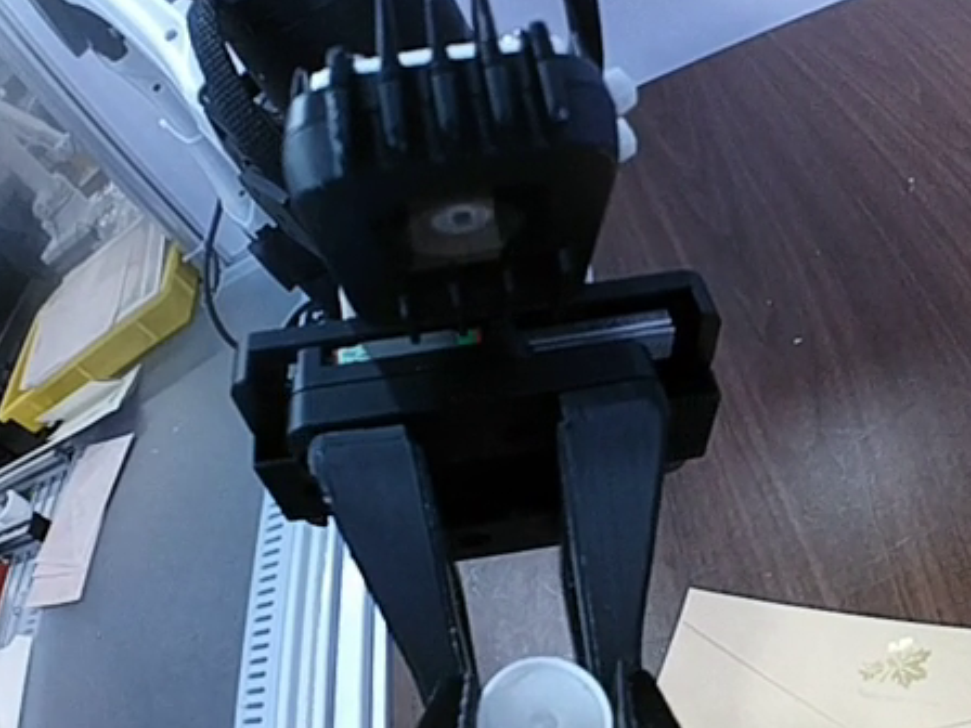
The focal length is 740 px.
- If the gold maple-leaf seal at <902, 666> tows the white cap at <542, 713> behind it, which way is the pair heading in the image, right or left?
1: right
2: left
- 1: right
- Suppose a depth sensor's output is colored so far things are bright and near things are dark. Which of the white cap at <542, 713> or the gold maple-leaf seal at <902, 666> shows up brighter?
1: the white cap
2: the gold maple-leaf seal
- 2: the gold maple-leaf seal
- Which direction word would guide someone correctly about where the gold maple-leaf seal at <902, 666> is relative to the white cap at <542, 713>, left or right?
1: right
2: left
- 1: right
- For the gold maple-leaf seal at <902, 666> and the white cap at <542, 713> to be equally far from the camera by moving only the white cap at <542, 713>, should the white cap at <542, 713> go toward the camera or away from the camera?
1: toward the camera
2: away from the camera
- 2: away from the camera
